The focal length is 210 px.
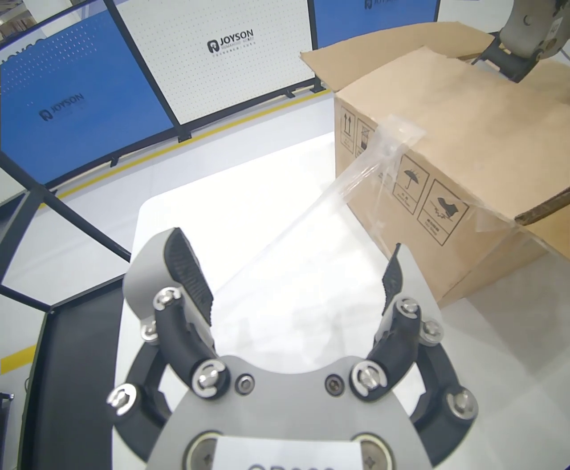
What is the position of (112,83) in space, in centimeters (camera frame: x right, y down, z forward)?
(-142.8, -122.2, 158.8)

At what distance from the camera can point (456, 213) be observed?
0.150 m

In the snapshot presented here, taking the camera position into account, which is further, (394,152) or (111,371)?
(111,371)

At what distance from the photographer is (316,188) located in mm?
393

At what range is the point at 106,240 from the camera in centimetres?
53.8

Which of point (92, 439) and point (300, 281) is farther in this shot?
point (92, 439)

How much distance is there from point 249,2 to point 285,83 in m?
0.701

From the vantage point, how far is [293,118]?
6.560ft

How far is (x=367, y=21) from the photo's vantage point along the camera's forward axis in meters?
1.957

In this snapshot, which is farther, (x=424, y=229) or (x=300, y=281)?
(x=300, y=281)

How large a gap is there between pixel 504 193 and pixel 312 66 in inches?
11.17

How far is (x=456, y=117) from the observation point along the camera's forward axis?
0.181 meters

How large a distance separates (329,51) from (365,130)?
0.179 metres

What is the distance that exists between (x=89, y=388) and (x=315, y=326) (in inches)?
25.14

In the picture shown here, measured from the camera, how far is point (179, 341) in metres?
0.064

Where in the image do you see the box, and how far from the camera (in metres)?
[445,133], 0.171 metres

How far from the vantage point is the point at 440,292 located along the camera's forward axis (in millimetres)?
200

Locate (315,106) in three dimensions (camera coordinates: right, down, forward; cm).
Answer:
(24.4, -128.1, 207.4)
